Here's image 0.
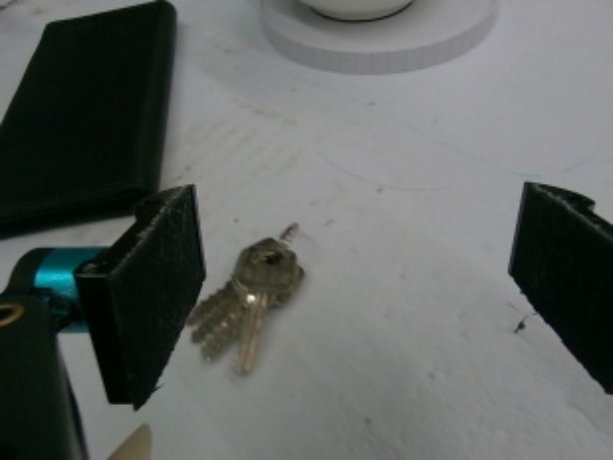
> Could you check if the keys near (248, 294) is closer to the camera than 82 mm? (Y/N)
N
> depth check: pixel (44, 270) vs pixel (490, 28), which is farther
pixel (490, 28)
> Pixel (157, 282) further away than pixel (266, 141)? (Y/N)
N
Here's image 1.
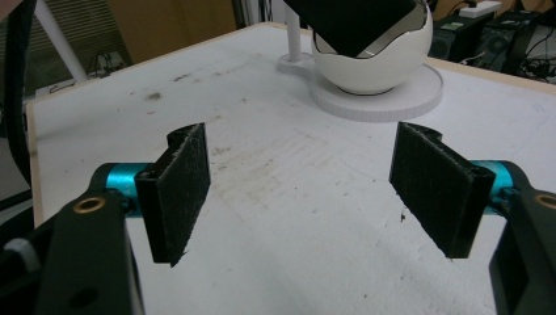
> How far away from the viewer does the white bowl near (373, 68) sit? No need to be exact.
about 298 mm
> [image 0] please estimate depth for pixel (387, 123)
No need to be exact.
about 234 mm
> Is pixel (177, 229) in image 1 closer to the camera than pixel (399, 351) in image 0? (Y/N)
Y
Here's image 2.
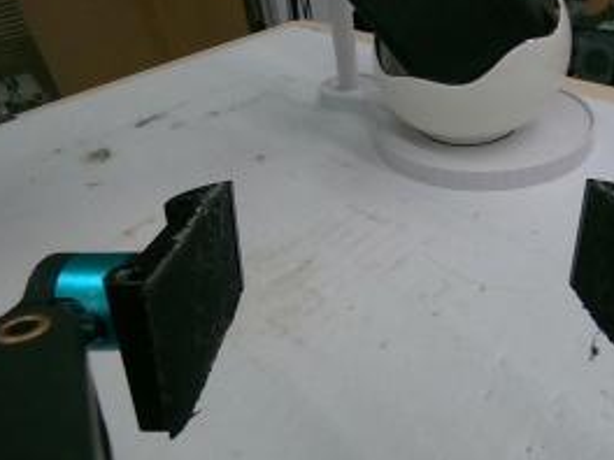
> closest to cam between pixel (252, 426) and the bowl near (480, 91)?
pixel (252, 426)
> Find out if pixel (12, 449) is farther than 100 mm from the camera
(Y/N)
N
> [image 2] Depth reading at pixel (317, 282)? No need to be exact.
about 286 mm
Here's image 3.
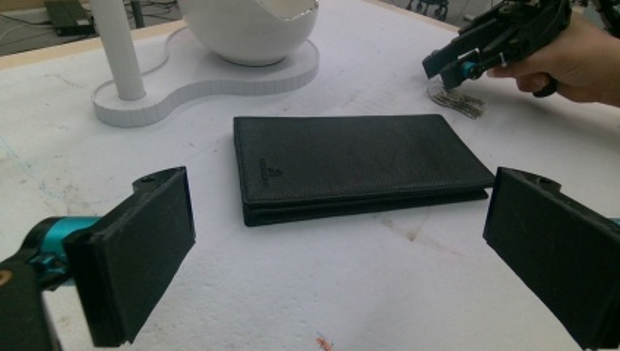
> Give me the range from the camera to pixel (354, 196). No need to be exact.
about 205 mm
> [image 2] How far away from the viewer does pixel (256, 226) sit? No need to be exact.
about 343 mm
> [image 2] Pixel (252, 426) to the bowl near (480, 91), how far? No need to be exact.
about 228 mm
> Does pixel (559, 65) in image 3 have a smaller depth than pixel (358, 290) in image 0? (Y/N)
N
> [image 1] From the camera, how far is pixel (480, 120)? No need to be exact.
about 302 mm
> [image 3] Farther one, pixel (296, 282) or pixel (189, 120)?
pixel (189, 120)
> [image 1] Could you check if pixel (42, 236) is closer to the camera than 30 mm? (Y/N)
N
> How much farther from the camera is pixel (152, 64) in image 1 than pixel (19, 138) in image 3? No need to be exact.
350 mm
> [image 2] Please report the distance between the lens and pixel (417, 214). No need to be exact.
about 320 mm
